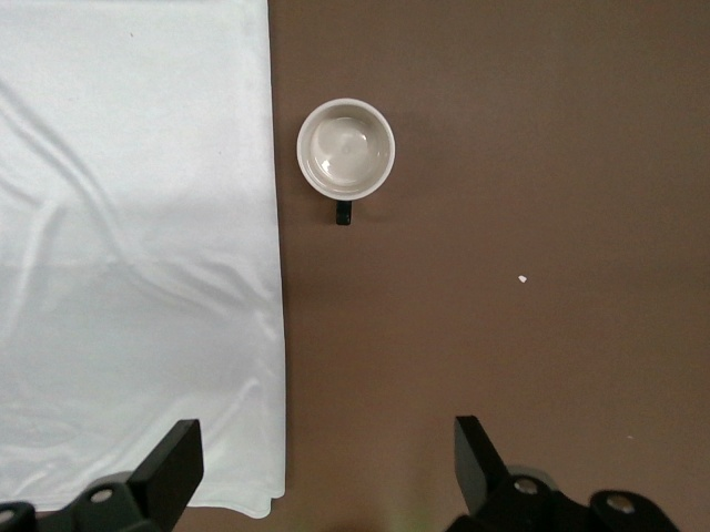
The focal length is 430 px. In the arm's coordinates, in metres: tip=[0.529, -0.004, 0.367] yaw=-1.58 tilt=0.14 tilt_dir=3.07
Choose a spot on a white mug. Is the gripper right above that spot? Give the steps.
White mug: pixel (344, 149)
Where the gripper would land: (348, 238)
Gap right in the picture ≈ -0.002 m
Gap up in the picture ≈ 0.106 m
Picture right, in the arm's axes = (cos(yaw), sin(yaw)) = (cos(-1.58), sin(-1.58)) = (-0.009, -1.000)
Picture up, in the arm's axes = (-sin(yaw), cos(yaw)) = (1.000, -0.009)
Move = gap right × picture right + gap up × picture up = -0.002 × (-0.009, -1.000) + 0.106 × (1.000, -0.009) = (0.106, 0.001) m
New position = tip + move = (0.529, -0.004) + (0.106, 0.001) = (0.635, -0.003) m
Length of the move = √(0.106² + 0.001²) = 0.106 m
Lined up (within 0.02 m)? 0.106 ≥ 0.02, so no
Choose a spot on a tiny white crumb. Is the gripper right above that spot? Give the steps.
Tiny white crumb: pixel (521, 278)
Where the gripper would land: (348, 238)
Gap right in the picture ≈ 0.216 m
Gap up in the picture ≈ -0.053 m
Picture right, in the arm's axes = (cos(yaw), sin(yaw)) = (cos(-1.58), sin(-1.58)) = (-0.009, -1.000)
Picture up, in the arm's axes = (-sin(yaw), cos(yaw)) = (1.000, -0.009)
Move = gap right × picture right + gap up × picture up = 0.216 × (-0.009, -1.000) + (-0.053) × (1.000, -0.009) = (-0.055, -0.216) m
New position = tip + move = (0.529, -0.004) + (-0.055, -0.216) = (0.474, -0.220) m
Length of the move = √((-0.055)² + (-0.216)²) = 0.223 m
Lined up (within 0.02 m)? 0.223 ≥ 0.02, so no
